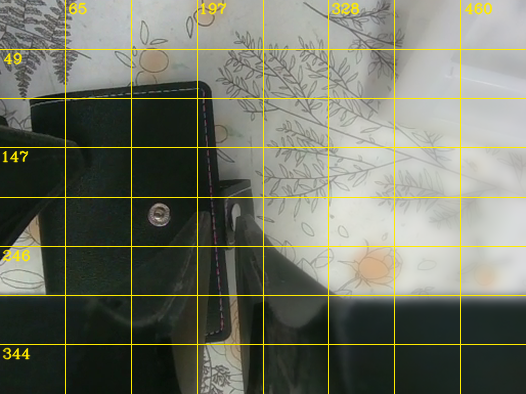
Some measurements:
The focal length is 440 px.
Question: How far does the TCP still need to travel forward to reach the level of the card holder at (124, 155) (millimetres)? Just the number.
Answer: 35

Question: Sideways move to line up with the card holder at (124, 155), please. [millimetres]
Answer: 39 to the left

